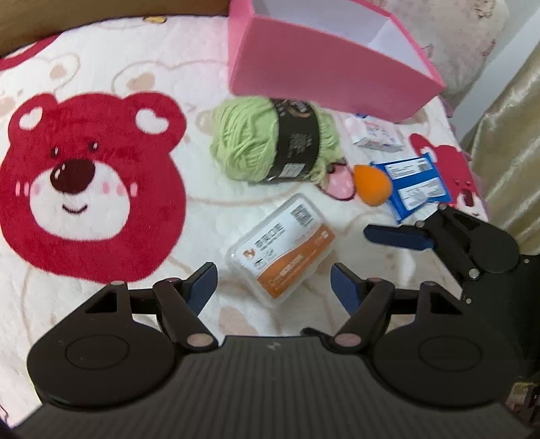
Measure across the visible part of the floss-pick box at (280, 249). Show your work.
True span ≈ 6.0 cm
Endpoints: (257, 224), (307, 278)
Span in pixels = √((307 − 257)² + (278 − 224)²) = 74 px
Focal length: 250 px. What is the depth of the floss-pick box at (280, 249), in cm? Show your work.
Depth = focal length × true span ÷ span in pixels = 250 × 6.0 ÷ 74 = 20.3 cm
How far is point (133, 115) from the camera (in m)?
0.229
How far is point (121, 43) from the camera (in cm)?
24.9
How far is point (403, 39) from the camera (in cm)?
32.1
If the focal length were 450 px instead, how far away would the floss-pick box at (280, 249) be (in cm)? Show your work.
Depth = focal length × true span ÷ span in pixels = 450 × 6.0 ÷ 74 = 36.5 cm
